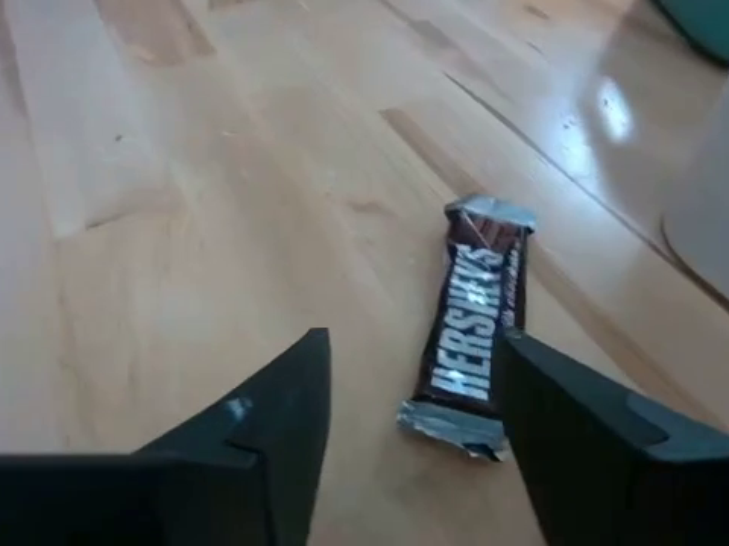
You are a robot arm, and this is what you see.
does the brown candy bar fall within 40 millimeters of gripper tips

Yes.

